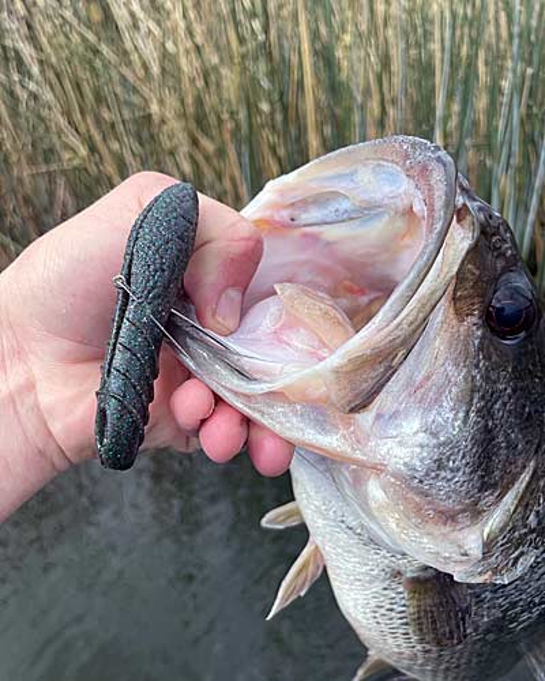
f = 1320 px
Let me know the length of the fishing lure located at <142, 319>. Reply in plain English.
Tip to tip, the fishing lure located at <142, 319> measures about 10 cm.
What depth does the camera see the fishing lure located at <142, 319> at? Reply in plain English.
The fishing lure located at <142, 319> sits 46 cm from the camera.
